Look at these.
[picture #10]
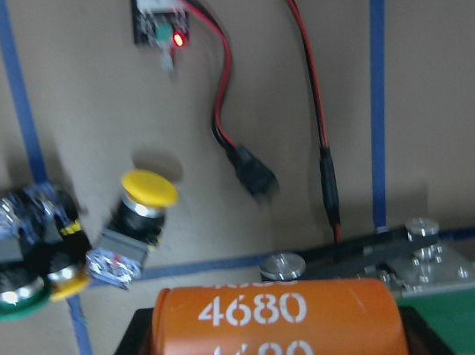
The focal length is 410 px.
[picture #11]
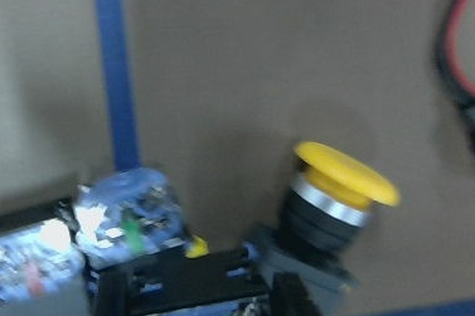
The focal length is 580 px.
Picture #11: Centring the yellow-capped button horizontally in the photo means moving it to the left.
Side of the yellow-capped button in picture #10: left.
